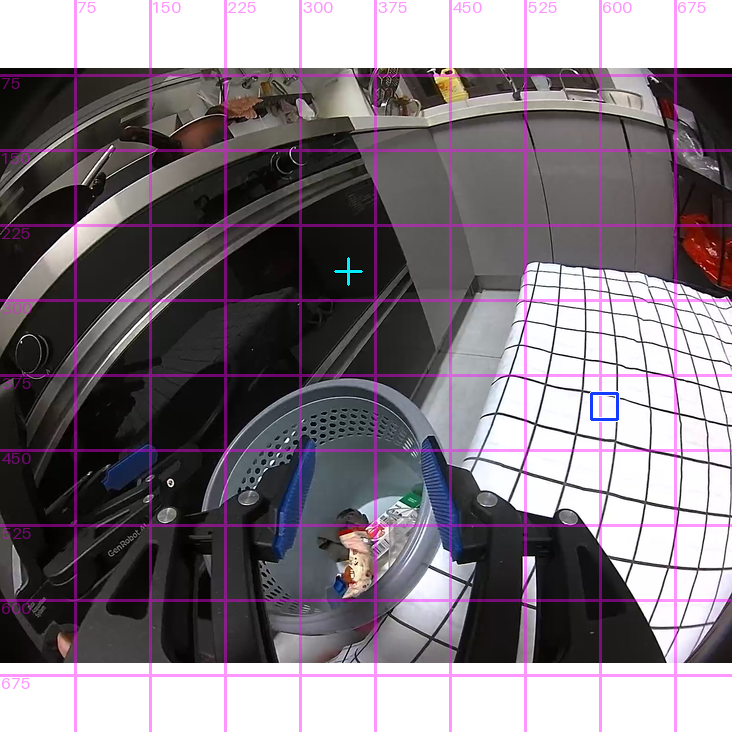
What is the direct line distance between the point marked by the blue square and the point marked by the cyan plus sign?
about 472 mm
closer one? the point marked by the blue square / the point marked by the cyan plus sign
the point marked by the blue square
